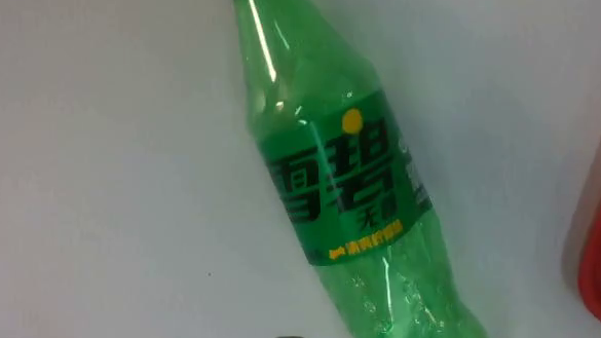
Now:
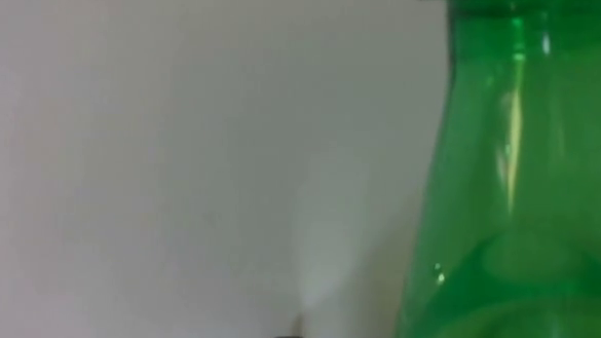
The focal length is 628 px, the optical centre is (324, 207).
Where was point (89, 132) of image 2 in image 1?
[119, 67]
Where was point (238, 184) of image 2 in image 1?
[182, 73]
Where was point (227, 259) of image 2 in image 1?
[187, 106]
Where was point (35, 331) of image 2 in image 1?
[116, 160]
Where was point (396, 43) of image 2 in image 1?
[225, 2]
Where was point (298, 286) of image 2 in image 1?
[218, 110]
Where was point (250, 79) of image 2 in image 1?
[175, 30]
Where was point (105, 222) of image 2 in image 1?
[134, 103]
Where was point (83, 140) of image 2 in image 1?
[117, 71]
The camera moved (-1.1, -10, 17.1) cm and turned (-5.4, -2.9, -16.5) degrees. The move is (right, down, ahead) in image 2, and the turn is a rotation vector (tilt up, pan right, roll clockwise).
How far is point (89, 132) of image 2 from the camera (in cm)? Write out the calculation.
Match in image 1: (119, 67)
Lens distortion: small
Corrected for the turn = (119, 67) rotated by (5.4, 2.9, 16.5) degrees = (205, -43)
Disparity in y = -43 - 132 = -175 px
Pixels from centre = -43 - 207 = -250 px
Depth = (focal length * move down - pixels from centre * move ahead) / disparity = (628 * (-10) - (-250) * 17.1) / (-175) = (-6280 - (-4275)) / (-175) = -2005 / (-175) = 11.5 cm
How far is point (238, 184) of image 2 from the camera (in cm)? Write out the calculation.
Match in image 1: (182, 73)
Lens distortion: small
Corrected for the turn = (182, 73) rotated by (5.4, 2.9, 16.5) degrees = (264, -19)
Disparity in y = -19 - 184 = -203 px
Pixels from centre = -19 - 207 = -226 px
Depth = (focal length * move down - pixels from centre * move ahead) / disparity = (628 * (-10) - (-226) * 17.1) / (-203) = (-6280 - (-3864.6)) / (-203) = -2415.4 / (-203) = 11.9 cm
